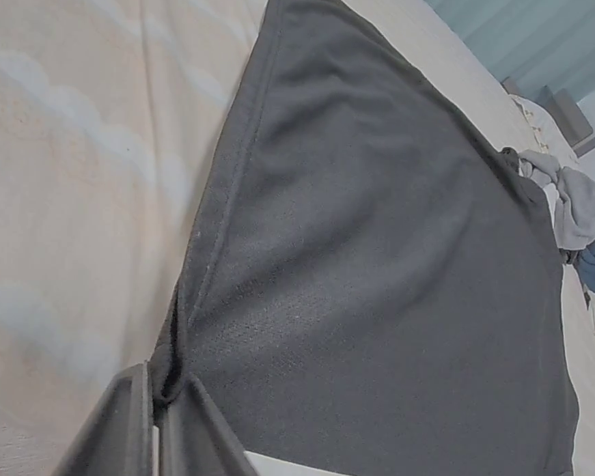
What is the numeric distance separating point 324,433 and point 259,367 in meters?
0.052

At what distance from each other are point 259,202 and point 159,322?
77 millimetres

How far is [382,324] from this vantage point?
21.5 centimetres

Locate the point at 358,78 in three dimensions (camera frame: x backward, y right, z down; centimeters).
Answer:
(-30.8, 6.1, -13.7)

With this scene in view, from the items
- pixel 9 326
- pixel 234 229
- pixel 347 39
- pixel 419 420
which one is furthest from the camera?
pixel 347 39

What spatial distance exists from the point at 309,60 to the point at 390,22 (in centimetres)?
38.1

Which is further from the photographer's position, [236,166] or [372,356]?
[372,356]

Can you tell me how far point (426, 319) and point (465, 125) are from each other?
30.6cm

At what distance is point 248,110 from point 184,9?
0.287ft

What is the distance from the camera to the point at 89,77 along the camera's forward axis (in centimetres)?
12.5

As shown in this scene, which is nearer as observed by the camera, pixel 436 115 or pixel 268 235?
pixel 268 235

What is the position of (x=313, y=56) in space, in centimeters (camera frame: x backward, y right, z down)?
(-26.6, 2.0, -14.0)

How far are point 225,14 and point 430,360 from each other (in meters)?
0.273

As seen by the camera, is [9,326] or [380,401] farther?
[380,401]

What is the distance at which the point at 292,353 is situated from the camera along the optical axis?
6.33 inches

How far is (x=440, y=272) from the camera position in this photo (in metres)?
0.287

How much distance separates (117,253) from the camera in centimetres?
11.1

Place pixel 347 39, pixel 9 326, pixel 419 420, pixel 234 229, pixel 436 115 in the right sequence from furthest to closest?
1. pixel 436 115
2. pixel 347 39
3. pixel 419 420
4. pixel 234 229
5. pixel 9 326

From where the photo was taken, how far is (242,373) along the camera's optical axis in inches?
5.45

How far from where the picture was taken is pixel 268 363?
0.491 feet

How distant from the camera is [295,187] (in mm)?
192

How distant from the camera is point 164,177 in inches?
5.26

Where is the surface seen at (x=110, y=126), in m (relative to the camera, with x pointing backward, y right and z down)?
(-0.125, -0.074, -0.046)
